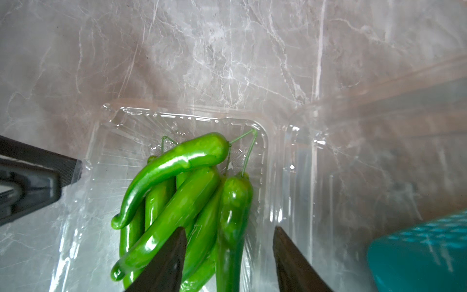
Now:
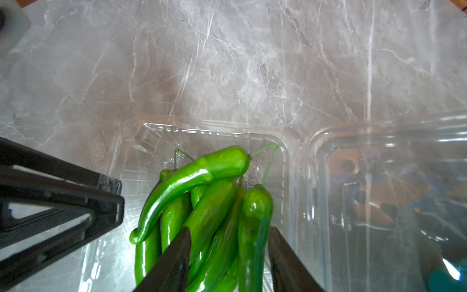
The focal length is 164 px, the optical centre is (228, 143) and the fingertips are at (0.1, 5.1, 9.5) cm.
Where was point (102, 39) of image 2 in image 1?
[48, 32]
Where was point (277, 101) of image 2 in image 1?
[224, 82]
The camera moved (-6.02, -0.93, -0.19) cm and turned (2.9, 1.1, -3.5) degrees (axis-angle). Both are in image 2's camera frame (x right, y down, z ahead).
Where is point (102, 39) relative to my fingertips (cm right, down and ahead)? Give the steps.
Match in image 1: (48, 32)
Lens distortion: small
Without the rotation = (48, 32) rotated by (-2.9, -1.1, 3.5) degrees = (54, 31)
Disparity in x = 54 - 102 = -48 px
Pixels from centre = 54 - 228 = -174 px
Depth = (focal length · move right - pixels from centre · move ahead) / disparity = (164 · (-6.02) - (-174) · (-0.19)) / (-48) = (-987.28 - 33.06) / (-48) = -1020.34 / (-48) = 21.3 cm
Right of the camera ≈ -16.5 cm
Down from the camera ≈ -12.6 cm
From the fingertips = (right, down, depth) - fingertips = (-16.5, -12.6, 21.3) - (0.1, 5.1, 9.5) = (-16.6, -17.7, 11.8) cm
Would the fingertips close on that exact spot? no
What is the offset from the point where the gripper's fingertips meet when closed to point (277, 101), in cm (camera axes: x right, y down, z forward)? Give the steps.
Match in image 1: (224, 82)
Lens distortion: small
Without the rotation = (224, 82) rotated by (-2.9, -1.1, 3.5) degrees = (224, 91)
Disparity in x = 224 - 277 = -53 px
Pixels from centre = 224 - 228 = -4 px
Depth = (focal length · move right - pixels from centre · move ahead) / disparity = (164 · (-6.02) - (-4) · (-0.19)) / (-53) = (-987.28 - 0.76) / (-53) = -988.04 / (-53) = 18.6 cm
Right of the camera ≈ 5.6 cm
Down from the camera ≈ -4.5 cm
From the fingertips = (right, down, depth) - fingertips = (5.6, -4.5, 18.6) - (0.1, 5.1, 9.5) = (5.5, -9.6, 9.1) cm
Would the fingertips close on that exact spot? no
